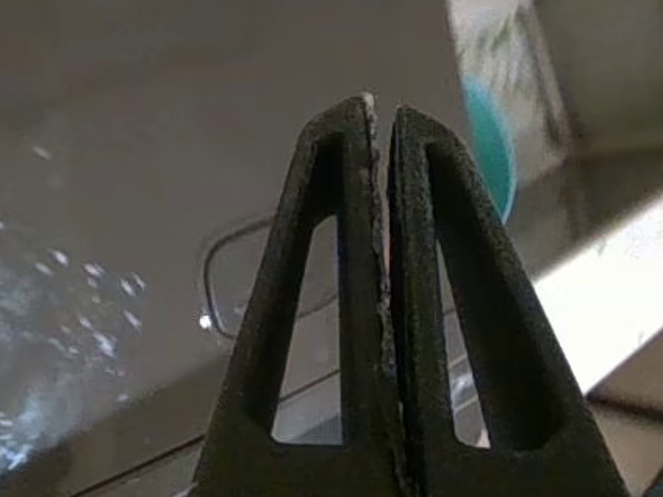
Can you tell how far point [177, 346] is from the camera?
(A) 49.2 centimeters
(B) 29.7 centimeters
B
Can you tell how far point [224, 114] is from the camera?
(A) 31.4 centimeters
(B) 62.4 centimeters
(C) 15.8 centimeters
A
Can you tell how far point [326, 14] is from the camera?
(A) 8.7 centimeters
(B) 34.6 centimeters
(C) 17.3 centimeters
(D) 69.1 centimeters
B
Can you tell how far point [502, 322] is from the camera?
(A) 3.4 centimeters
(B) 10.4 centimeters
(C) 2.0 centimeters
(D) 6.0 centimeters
B
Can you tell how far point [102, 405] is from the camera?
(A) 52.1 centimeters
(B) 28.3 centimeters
B
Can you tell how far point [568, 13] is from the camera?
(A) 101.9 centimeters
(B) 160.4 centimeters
A
